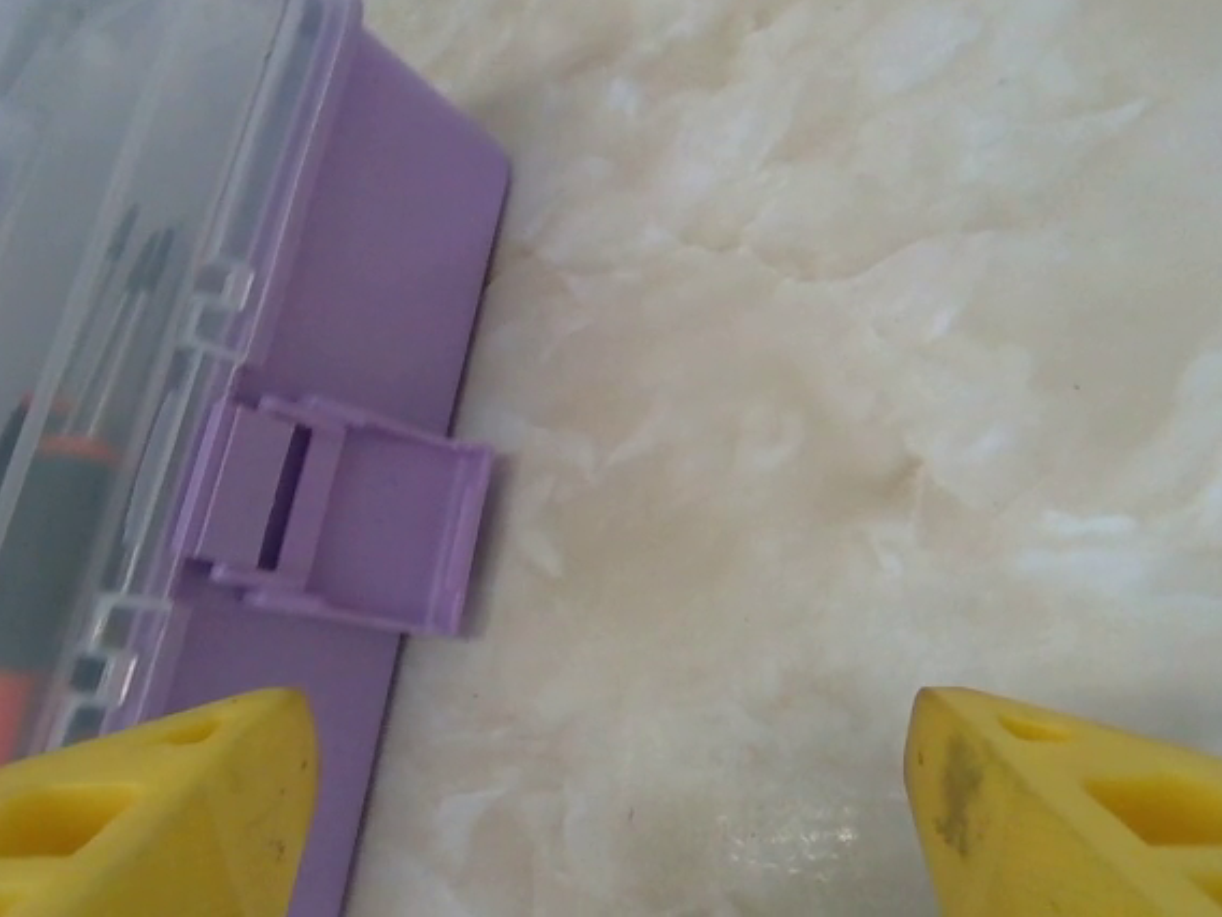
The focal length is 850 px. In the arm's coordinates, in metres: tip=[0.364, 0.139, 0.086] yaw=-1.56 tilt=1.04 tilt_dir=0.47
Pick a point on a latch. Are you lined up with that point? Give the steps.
Latch: at (338, 511)
Going straight down, the gripper lands at: (865, 754)
Error right in the image ≈ -0.094 m
Error up in the image ≈ 0.051 m
Image right, in the arm's axes = (cos(yaw), sin(yaw)) = (cos(-1.56), sin(-1.56)) = (0.011, -1.000)
Image up, in the arm's axes = (-sin(yaw), cos(yaw)) = (1.000, 0.011)
Move = error right · image right + error up · image up = -0.094 · (0.011, -1.000) + 0.051 · (1.000, 0.011) = (0.050, 0.095) m
New position = tip + move = (0.364, 0.139) + (0.050, 0.095) = (0.414, 0.234) m
Distance to move = √(0.050² + 0.095²) = 0.107 m
Lined up (within 0.02 m)? 0.107 ≥ 0.02, so no
